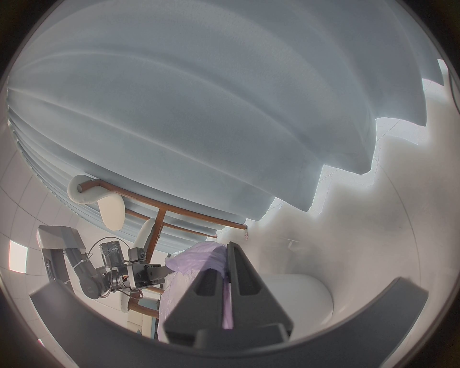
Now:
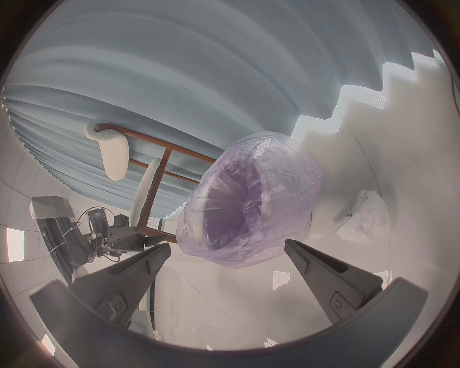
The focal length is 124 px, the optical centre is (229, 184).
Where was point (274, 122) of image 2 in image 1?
[292, 183]
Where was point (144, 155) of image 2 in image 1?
[141, 207]
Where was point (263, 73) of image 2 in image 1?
[275, 117]
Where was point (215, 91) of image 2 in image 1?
[203, 156]
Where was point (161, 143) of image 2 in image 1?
[154, 203]
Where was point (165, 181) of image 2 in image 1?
[167, 231]
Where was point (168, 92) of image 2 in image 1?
[149, 149]
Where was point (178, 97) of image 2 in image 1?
[162, 155]
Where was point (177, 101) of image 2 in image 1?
[161, 160]
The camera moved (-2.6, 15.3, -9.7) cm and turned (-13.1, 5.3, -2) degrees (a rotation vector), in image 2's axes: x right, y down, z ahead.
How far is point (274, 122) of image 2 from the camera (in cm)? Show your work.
Same point in image 1: (292, 183)
Lens distortion: too large to triangulate
Depth ≈ 40.0 cm
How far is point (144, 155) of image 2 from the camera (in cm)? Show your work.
Same point in image 1: (141, 207)
Lens distortion: too large to triangulate
Depth ≈ 66.1 cm
